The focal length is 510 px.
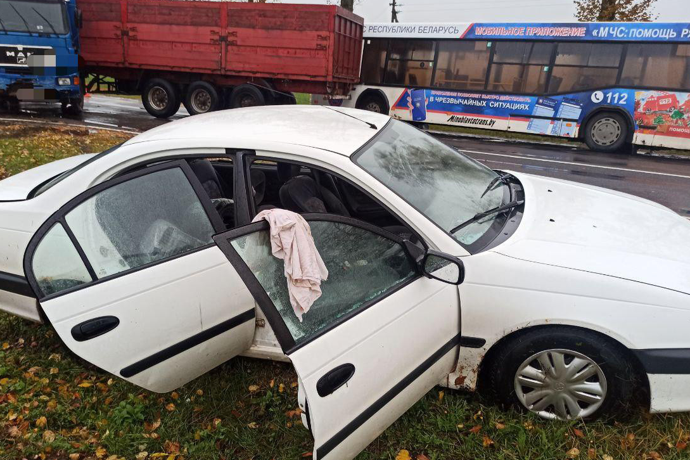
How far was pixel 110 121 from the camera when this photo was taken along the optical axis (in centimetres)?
1242

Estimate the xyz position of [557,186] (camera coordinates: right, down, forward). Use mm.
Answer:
(1485, -303, 3631)

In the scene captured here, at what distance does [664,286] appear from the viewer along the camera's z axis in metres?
2.36

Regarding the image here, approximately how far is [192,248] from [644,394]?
7.58ft

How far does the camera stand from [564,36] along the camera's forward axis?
1253 centimetres

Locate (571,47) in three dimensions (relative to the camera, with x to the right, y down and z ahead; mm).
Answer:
(5422, -4378, 12476)

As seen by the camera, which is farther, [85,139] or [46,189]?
[85,139]

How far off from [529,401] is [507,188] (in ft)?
4.55

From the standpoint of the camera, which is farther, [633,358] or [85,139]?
[85,139]

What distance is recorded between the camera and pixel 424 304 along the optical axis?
7.68 feet

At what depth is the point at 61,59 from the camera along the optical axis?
12.0m

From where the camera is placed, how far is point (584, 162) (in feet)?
34.6

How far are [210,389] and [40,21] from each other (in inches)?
483

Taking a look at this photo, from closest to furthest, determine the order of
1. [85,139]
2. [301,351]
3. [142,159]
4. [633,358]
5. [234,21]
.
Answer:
[301,351] < [633,358] < [142,159] < [85,139] < [234,21]

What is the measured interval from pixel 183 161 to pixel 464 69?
12.2 metres

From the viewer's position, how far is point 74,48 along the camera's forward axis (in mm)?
12424

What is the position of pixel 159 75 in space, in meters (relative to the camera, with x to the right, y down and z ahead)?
(-5.15, -4.28, 13.92)

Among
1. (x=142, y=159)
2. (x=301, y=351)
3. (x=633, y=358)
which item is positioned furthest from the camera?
(x=142, y=159)

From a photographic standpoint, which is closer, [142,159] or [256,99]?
[142,159]

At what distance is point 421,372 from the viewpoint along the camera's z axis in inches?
93.3

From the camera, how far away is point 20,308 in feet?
9.90

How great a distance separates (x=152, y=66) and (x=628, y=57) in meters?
11.9

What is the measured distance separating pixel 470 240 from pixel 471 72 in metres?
12.0
